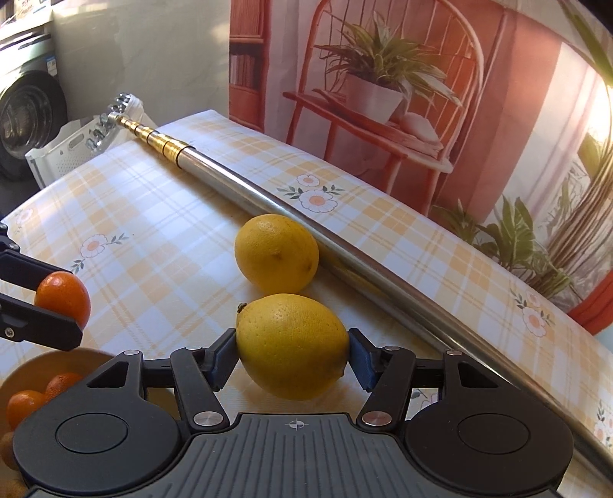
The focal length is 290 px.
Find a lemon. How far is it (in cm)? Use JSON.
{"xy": [292, 343], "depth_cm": 11.4}
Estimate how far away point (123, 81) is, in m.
0.87
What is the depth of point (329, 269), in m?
0.22
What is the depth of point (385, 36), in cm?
40.7
